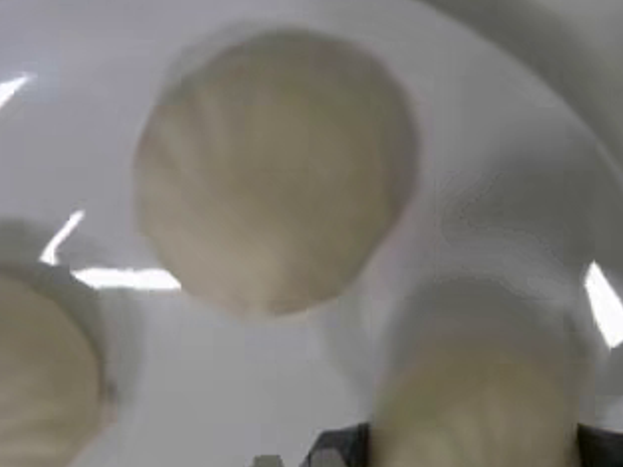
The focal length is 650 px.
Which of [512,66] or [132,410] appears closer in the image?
[512,66]

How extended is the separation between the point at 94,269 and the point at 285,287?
0.070 meters

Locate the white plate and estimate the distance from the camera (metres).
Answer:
(456, 157), 0.221 metres

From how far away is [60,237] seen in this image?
0.243 m

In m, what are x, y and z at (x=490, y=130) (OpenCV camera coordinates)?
(0.060, -0.035, 0.216)

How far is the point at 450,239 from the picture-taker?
227 mm

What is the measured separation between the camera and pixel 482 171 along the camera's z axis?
0.721 feet

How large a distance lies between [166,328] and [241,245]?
5.2 centimetres

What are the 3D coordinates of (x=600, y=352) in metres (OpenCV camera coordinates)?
(0.104, 0.043, 0.220)

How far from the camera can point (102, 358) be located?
24.7 cm

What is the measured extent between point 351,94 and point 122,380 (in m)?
0.130

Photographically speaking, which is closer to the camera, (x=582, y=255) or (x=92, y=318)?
(x=582, y=255)

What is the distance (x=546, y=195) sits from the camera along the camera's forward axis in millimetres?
216

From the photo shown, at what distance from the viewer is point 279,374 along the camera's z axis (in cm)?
24.2

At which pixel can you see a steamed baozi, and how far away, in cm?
[472, 420], 19.9 cm

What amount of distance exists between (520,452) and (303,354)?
0.280 feet

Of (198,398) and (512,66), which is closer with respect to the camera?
(512,66)

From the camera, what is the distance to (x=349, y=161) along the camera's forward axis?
214 mm

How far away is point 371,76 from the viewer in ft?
0.713
